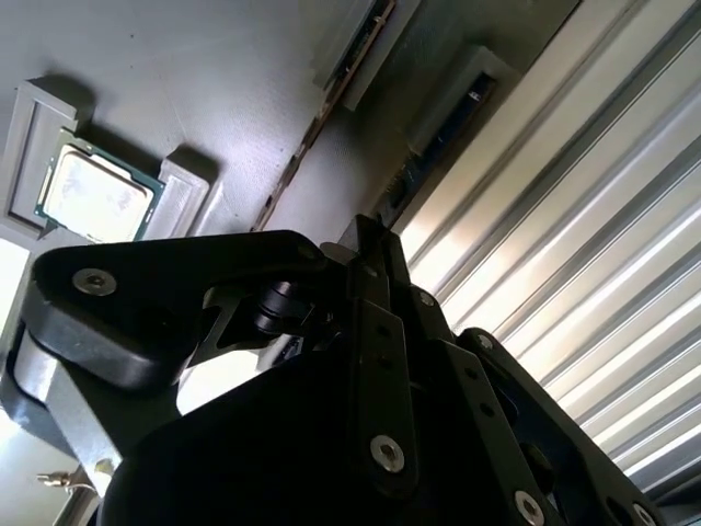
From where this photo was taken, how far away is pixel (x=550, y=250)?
around 0.184 m
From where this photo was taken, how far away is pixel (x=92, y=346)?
around 0.066 m
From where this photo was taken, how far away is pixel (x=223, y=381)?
around 0.222 m
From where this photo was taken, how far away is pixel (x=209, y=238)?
around 0.097 m
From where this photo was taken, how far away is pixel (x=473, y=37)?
around 0.141 m
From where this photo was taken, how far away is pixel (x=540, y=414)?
around 0.094 m
